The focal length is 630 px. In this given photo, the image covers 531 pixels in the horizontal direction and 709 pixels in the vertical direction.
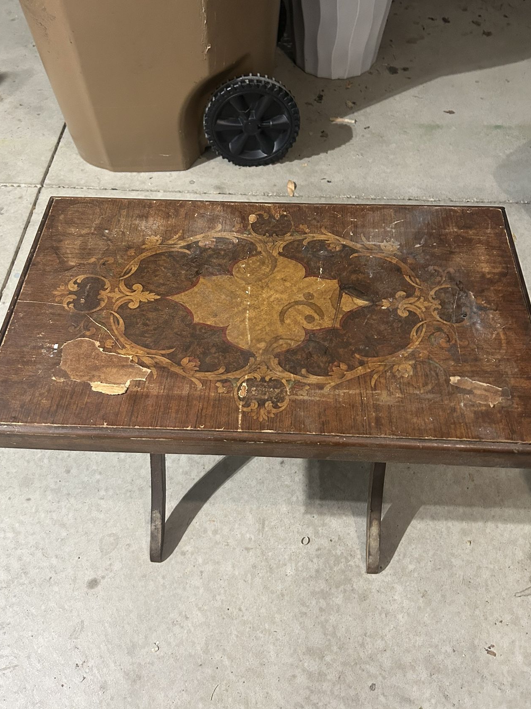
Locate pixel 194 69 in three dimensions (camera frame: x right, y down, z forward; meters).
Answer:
(-0.24, -0.95, 2.08)

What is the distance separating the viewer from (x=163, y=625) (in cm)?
155

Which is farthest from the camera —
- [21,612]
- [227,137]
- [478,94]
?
[478,94]

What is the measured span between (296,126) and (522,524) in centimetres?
154

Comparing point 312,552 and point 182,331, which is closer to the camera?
point 182,331

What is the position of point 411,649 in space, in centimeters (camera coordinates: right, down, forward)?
(35, 70, 152)

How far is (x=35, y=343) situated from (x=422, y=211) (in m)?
0.99

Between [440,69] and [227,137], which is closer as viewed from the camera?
[227,137]

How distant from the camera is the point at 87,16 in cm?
190

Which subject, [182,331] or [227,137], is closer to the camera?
[182,331]

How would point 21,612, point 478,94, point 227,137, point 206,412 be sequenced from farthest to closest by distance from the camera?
1. point 478,94
2. point 227,137
3. point 21,612
4. point 206,412

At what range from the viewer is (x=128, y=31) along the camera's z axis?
1.94 metres

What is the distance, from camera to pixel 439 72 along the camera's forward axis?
2.93 m

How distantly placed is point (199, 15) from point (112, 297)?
105cm

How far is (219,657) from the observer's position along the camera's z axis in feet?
4.95

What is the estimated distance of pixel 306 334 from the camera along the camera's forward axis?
1.36 m

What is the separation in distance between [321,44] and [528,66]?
1029 millimetres

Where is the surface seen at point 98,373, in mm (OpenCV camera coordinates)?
(-345, 38, 1294)

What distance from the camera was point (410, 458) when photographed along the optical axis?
123cm

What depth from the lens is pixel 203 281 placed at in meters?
1.47

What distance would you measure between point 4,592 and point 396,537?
39.8 inches

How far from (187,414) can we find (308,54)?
2.17 meters

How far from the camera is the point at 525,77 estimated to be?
2.90m
